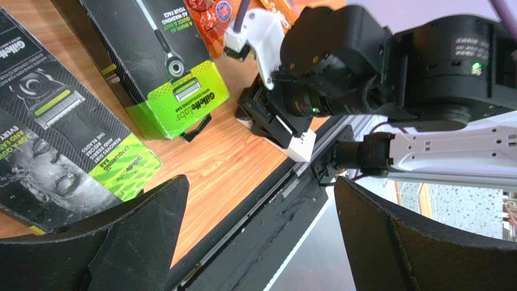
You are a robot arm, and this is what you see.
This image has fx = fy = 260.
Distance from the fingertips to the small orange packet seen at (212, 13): 26.8 cm.
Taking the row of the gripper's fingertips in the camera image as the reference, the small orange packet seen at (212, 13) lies above it.
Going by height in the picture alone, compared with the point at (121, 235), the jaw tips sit higher.
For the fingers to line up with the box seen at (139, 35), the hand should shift 11.3 cm left.
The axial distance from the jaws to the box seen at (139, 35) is 14.9 cm.
